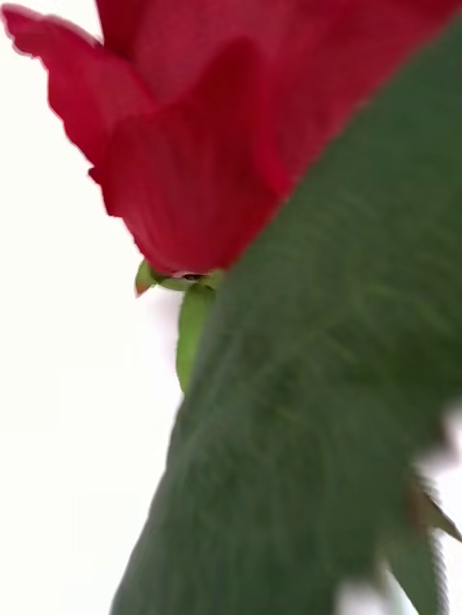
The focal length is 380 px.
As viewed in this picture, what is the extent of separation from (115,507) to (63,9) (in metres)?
0.222

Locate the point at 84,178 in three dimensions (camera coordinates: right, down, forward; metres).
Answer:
(-0.064, -0.057, 0.165)

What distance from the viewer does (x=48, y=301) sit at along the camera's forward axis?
0.159 meters

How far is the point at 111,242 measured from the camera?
0.166 meters

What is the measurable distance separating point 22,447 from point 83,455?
0.079 feet

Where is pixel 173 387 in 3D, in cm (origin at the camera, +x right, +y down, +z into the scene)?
(-2.5, 3.6, 16.8)

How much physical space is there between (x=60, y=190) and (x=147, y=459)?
0.404 feet

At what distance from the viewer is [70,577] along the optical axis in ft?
0.504

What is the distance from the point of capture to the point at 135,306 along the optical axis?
0.167m

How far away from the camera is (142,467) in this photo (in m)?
0.163

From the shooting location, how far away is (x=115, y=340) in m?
0.164

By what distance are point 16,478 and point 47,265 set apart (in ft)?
0.289

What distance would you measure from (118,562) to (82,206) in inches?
6.06

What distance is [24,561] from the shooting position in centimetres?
15.0

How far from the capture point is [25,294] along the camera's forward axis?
0.157 m

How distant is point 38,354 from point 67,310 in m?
0.021

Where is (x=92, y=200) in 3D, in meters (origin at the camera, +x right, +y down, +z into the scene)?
(-0.060, -0.047, 0.165)

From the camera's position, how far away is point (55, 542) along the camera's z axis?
0.153m
